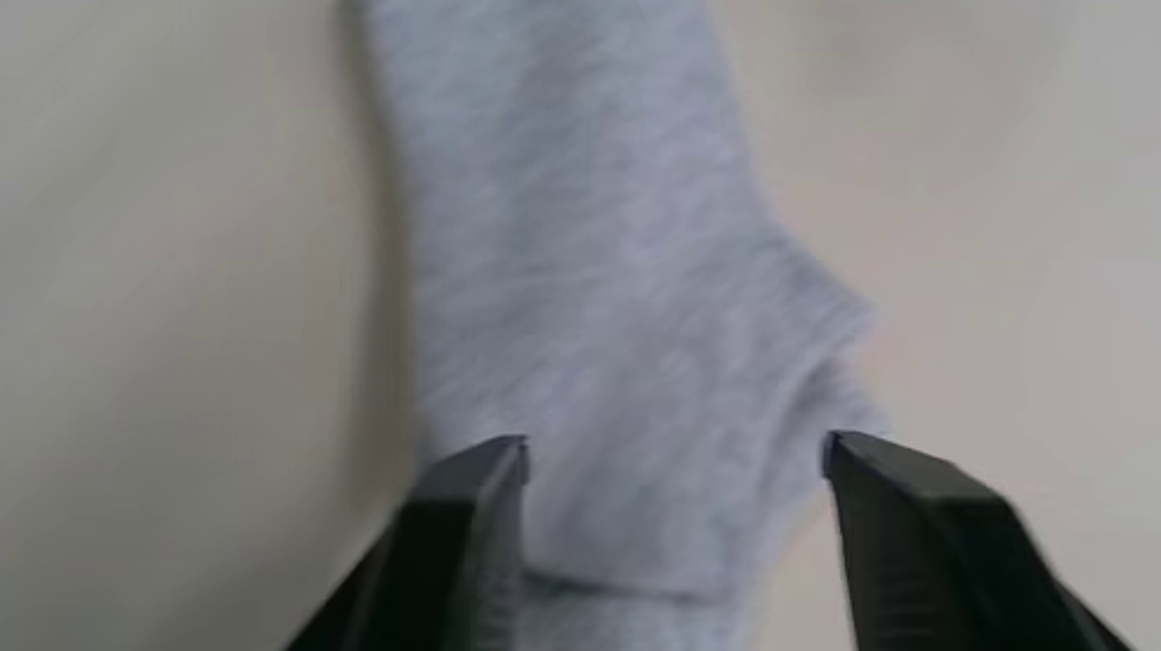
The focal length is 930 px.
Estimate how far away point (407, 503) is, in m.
0.08
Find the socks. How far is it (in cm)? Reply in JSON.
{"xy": [584, 232], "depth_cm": 15.6}
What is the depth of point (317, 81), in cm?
16.4
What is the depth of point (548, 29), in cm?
18.4
